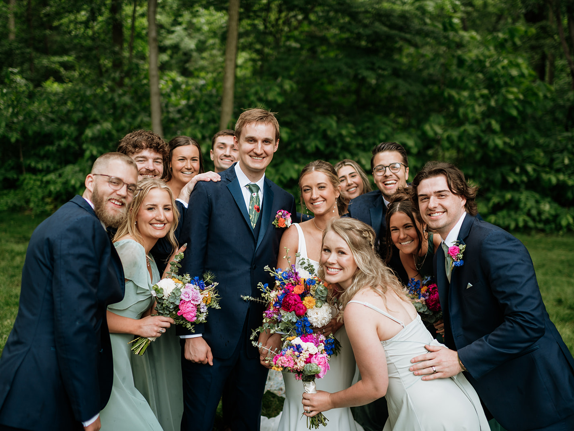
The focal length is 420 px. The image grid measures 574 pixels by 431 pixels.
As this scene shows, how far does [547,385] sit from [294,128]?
9.17 meters

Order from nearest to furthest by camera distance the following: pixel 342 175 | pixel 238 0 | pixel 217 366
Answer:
pixel 217 366 < pixel 342 175 < pixel 238 0

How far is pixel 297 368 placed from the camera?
112 inches

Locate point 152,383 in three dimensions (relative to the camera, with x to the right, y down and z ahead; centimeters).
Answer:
(-109, 136, 340)

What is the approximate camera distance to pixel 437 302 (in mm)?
3361

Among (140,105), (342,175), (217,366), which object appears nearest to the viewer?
(217,366)

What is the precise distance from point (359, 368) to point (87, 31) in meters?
13.0

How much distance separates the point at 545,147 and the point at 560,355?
1143 cm

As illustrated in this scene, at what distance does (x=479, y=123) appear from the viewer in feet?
38.4

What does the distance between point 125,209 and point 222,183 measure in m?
0.92

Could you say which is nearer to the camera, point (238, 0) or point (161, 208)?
point (161, 208)

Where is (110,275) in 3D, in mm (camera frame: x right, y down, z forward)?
(-1038, 355, 2463)

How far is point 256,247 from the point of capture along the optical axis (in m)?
3.35

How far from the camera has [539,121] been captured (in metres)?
12.8

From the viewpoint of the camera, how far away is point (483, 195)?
1281 centimetres

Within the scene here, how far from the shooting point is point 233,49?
32.7ft

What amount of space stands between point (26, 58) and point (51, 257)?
13884 millimetres

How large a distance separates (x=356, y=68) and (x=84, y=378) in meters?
9.71

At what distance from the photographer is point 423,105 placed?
1209 cm

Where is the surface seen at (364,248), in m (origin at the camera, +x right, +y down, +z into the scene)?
(0.54, 0.23, 2.95)

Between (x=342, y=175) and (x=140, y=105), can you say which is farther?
(x=140, y=105)

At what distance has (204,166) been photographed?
1108 centimetres

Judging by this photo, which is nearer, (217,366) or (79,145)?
(217,366)
